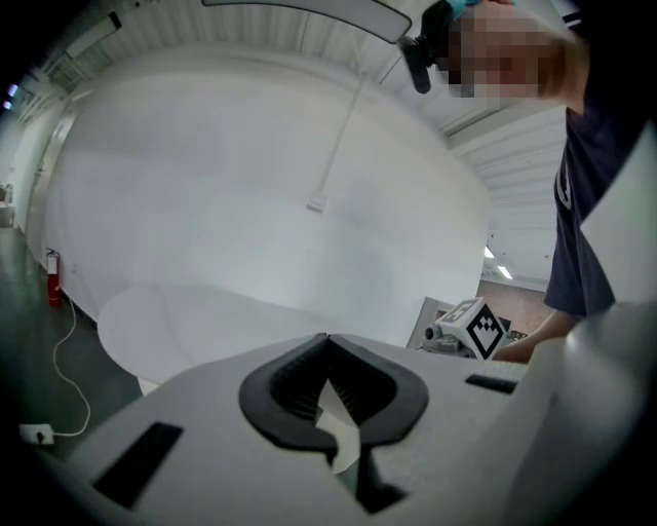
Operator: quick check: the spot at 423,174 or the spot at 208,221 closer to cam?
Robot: the spot at 208,221
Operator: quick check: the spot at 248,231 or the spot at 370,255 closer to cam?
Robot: the spot at 248,231
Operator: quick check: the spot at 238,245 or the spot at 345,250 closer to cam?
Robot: the spot at 238,245
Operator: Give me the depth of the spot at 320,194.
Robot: around 77.3 cm
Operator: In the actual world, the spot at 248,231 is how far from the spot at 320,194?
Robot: around 40.8 cm
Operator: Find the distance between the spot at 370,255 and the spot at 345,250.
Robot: around 16.0 cm
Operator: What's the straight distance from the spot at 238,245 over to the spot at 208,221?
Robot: around 19.4 cm
